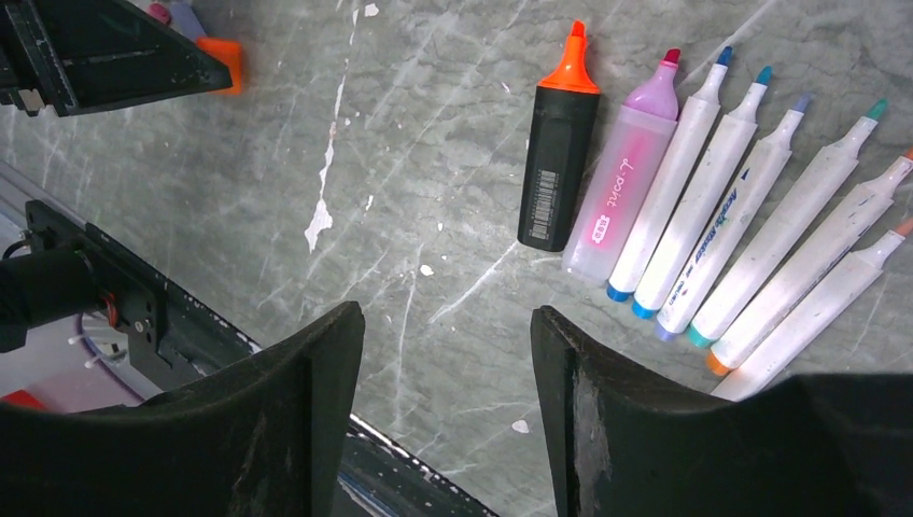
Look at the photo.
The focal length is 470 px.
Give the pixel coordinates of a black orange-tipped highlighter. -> (558,162)
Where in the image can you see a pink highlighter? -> (624,183)
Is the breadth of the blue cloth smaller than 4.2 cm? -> The camera can't see the blue cloth from here.
